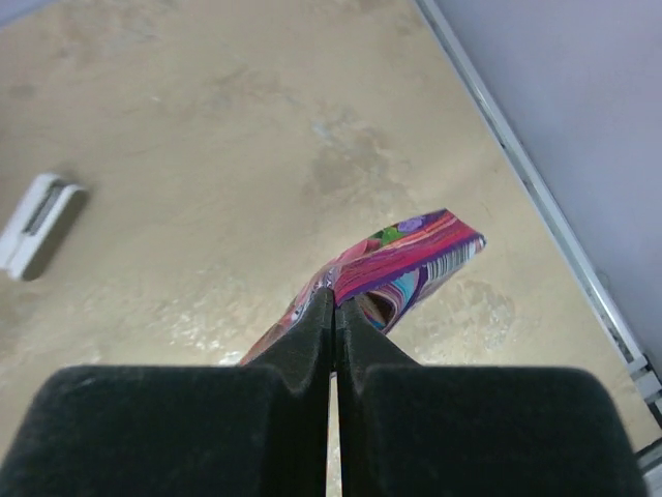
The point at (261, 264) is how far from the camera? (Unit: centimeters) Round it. ~41 cm
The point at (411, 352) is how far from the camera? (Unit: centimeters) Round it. ~41 cm
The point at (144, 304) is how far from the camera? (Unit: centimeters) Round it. ~40 cm
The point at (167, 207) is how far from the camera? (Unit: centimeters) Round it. ~41 cm
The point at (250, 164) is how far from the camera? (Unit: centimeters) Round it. ~41 cm
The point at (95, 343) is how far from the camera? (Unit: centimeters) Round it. ~40 cm
